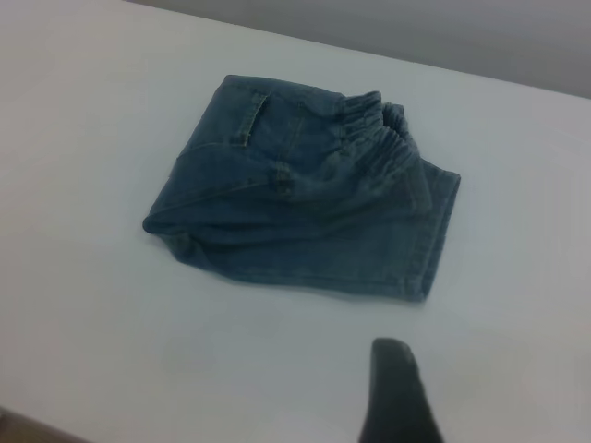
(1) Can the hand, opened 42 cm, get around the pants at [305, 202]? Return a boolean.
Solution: True
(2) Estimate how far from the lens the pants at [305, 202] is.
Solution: Roughly 51.6 cm
